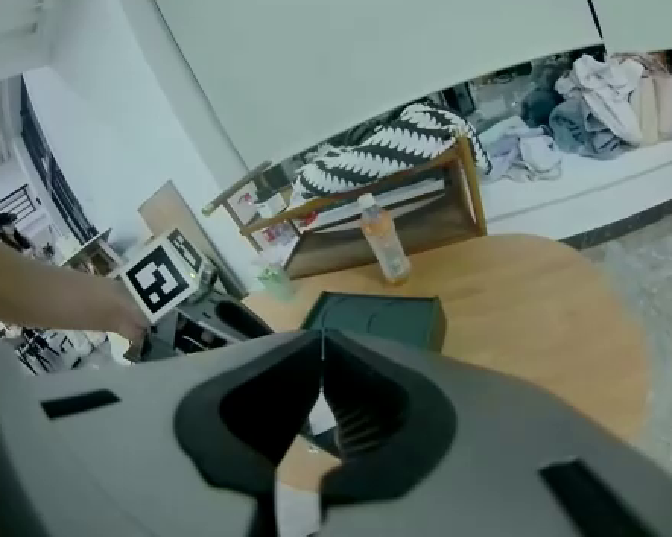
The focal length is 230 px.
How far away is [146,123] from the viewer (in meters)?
0.846

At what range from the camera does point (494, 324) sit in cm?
35.1

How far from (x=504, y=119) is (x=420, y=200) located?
570 millimetres

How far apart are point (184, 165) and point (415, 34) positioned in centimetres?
120.6

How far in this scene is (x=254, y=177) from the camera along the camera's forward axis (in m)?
0.796

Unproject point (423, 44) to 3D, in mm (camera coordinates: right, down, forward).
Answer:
(327, -770, 548)

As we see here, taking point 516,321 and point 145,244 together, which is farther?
point 145,244

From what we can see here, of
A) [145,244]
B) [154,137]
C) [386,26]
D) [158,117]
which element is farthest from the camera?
[145,244]

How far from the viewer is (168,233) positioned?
0.206 m

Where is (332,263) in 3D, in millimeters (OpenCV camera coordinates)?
(-12, -14, 743)

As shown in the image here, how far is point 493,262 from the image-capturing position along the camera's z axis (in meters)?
0.437

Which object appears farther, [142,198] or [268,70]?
[142,198]

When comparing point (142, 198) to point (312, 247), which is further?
point (142, 198)

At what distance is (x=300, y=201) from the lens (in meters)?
0.619

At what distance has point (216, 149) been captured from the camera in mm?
972

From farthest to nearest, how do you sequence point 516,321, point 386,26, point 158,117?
point 158,117 → point 386,26 → point 516,321

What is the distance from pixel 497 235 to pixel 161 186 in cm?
162.7

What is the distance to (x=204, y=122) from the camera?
90.2 centimetres

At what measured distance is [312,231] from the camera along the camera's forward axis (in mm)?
1025

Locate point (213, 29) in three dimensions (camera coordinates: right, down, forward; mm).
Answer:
(-574, -1074, 620)

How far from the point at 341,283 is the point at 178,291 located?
1.525 feet

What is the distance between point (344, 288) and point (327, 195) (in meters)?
0.246

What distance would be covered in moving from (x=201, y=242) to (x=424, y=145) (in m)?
1.384
